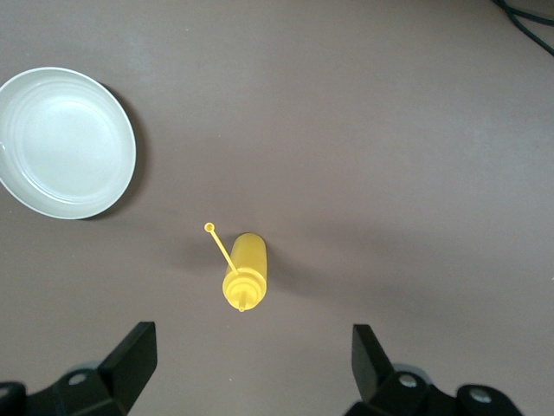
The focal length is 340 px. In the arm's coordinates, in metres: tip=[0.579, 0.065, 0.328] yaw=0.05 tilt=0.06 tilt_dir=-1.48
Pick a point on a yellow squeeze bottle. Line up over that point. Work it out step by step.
Yellow squeeze bottle: pixel (245, 282)
Spot straight below the gripper: (268, 210)
Gap right in the image ≈ -0.022 m
Gap up in the image ≈ -0.049 m
Image right, in the arm's axes = (cos(yaw), sin(yaw)) = (cos(0.05), sin(0.05)) = (0.999, 0.050)
Image up, in the arm's axes = (-sin(yaw), cos(yaw)) = (-0.050, 0.999)
Move = gap right × image right + gap up × image up = -0.022 × (0.999, 0.050) + (-0.049) × (-0.050, 0.999) = (-0.020, -0.050) m
Target = tip + move = (0.579, 0.065) + (-0.020, -0.050) = (0.559, 0.015) m
Distance to move = √((-0.020)² + (-0.050)²) = 0.054 m
Lined up before moving (within 0.02 m)? 0.054 ≥ 0.02, so no
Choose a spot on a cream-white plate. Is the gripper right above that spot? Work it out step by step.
Cream-white plate: pixel (67, 149)
Spot straight below the gripper: (268, 210)
Gap right in the image ≈ -0.277 m
Gap up in the image ≈ 0.091 m
Image right, in the arm's axes = (cos(yaw), sin(yaw)) = (cos(0.05), sin(0.05)) = (0.999, 0.050)
Image up, in the arm's axes = (-sin(yaw), cos(yaw)) = (-0.050, 0.999)
Move = gap right × image right + gap up × image up = -0.277 × (0.999, 0.050) + 0.091 × (-0.050, 0.999) = (-0.281, 0.077) m
Target = tip + move = (0.579, 0.065) + (-0.281, 0.077) = (0.298, 0.142) m
Distance to move = √((-0.281)² + 0.077²) = 0.291 m
Lined up (within 0.02 m)? 0.291 ≥ 0.02, so no
